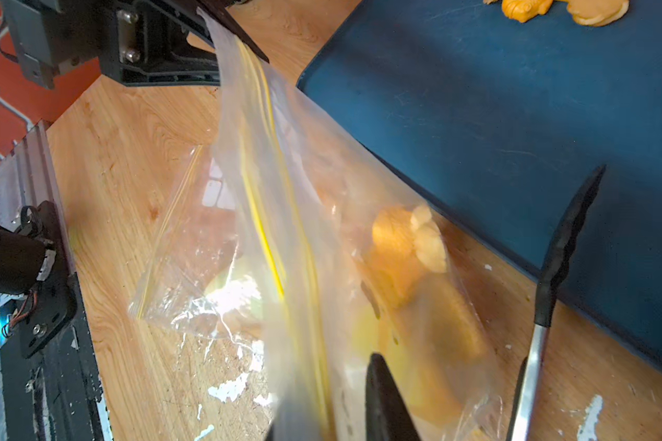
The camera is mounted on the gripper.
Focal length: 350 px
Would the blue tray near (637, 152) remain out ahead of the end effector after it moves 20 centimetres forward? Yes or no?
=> no
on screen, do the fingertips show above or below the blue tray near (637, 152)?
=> In the frame, the fingertips are below the blue tray near (637, 152).
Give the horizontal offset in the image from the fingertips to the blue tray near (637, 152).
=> Close to 7.7 inches right.
